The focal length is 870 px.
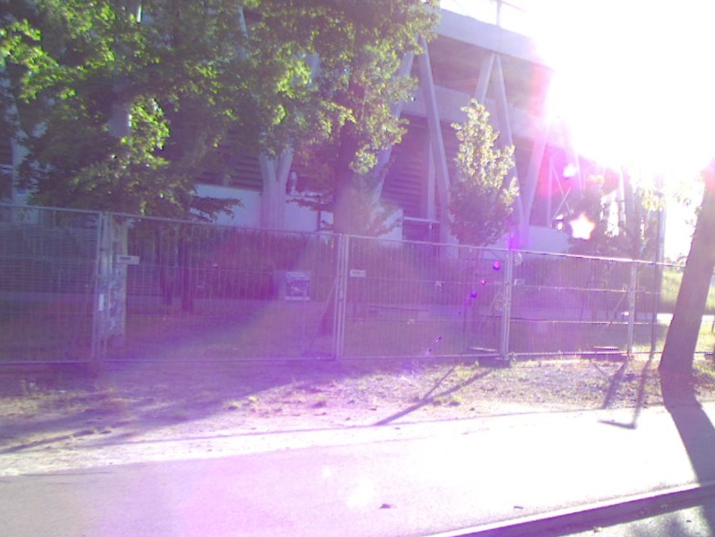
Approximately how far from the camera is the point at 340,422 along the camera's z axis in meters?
8.43

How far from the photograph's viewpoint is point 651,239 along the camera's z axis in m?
37.8

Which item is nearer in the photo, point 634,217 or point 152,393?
point 152,393

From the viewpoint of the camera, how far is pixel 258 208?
6151 centimetres

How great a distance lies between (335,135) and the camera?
20.2 metres

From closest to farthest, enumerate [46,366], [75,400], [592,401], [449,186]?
[75,400]
[592,401]
[46,366]
[449,186]

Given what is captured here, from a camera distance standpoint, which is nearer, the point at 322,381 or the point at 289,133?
the point at 322,381

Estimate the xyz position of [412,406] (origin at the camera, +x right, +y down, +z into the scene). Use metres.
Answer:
(0.62, 1.46, 9.53)

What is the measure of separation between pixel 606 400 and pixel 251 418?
480cm

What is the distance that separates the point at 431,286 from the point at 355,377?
43942mm

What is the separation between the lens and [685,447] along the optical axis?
301 inches

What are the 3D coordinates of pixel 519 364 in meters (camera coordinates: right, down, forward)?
(2.73, 1.55, 14.43)

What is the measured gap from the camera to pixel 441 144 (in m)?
69.1

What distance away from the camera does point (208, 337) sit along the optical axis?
55.8ft

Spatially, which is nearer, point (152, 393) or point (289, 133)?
point (152, 393)

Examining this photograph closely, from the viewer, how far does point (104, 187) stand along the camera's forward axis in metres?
14.1

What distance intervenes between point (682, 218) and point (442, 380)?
445 cm

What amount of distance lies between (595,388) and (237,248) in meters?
43.0

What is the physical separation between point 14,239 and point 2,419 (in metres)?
41.7

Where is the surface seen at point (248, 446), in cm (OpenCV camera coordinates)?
(-86, 138, 703)

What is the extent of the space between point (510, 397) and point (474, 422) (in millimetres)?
2103

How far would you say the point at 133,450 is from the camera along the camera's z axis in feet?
22.3

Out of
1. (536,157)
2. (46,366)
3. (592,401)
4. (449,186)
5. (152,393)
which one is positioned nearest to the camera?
(152,393)
